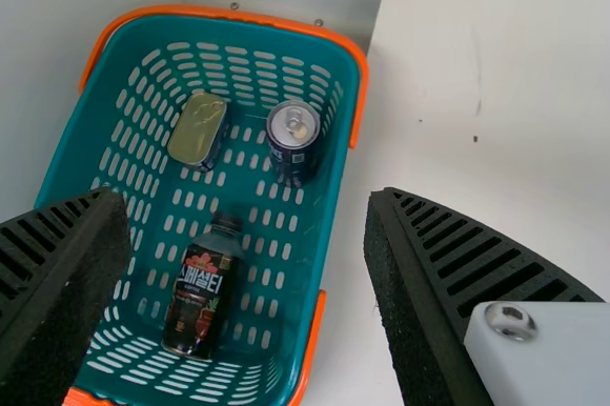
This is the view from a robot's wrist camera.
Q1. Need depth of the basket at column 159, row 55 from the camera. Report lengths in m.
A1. approx. 0.484 m

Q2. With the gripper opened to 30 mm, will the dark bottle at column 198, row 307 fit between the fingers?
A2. nope

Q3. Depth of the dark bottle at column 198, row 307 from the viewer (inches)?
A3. approx. 17.8 in

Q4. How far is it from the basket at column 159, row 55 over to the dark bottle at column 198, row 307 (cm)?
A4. approx. 29.3 cm

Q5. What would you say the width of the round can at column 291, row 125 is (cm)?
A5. approx. 4.7 cm

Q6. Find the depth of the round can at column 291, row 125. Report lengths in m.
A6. approx. 0.423 m

